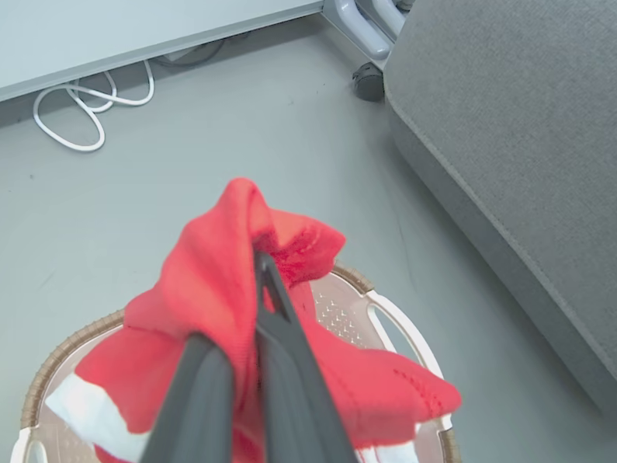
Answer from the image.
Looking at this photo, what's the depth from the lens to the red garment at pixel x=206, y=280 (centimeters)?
8.0 cm.
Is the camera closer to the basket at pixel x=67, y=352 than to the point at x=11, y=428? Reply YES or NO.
YES.
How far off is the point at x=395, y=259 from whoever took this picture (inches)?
21.2 in.
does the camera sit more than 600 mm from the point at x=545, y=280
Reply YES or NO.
NO.
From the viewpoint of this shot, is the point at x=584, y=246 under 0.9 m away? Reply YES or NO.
YES.
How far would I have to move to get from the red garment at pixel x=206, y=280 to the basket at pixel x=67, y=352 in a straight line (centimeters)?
25.7 cm.
